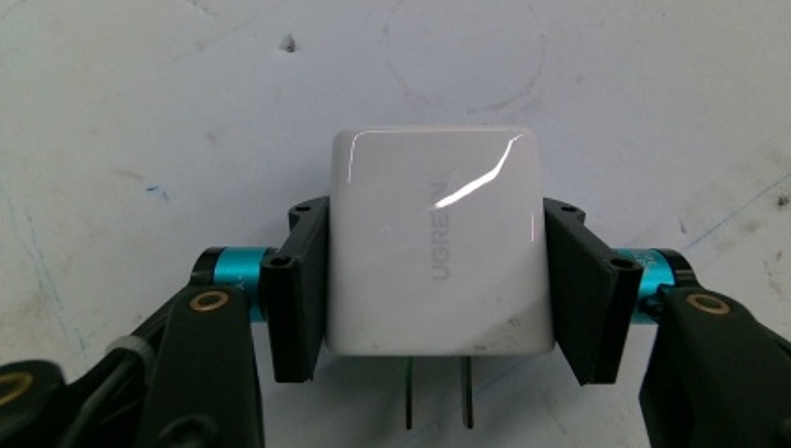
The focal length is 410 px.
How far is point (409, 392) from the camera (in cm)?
9.4
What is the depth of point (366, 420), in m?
0.100
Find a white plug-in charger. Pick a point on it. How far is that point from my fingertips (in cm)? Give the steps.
Where the fingertips would meet: pixel (430, 250), depth ≈ 11.4 cm
White plug-in charger: pixel (441, 277), depth ≈ 7.2 cm
Forward = object depth − fingertip depth = 7.2 − 11.4 = -4.2 cm
Right of the fingertips ≈ -0.1 cm
Down from the fingertips ≈ 0.2 cm
Total distance = √(forward² + right² + down²) = √((-4.2)² + (-0.1)² + 0.2²) = 4.2 cm
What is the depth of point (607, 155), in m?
0.117
